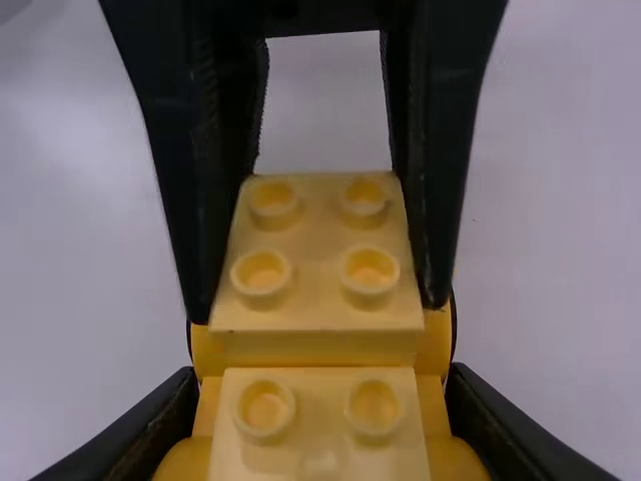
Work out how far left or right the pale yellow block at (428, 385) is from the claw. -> 2.1 cm to the right.
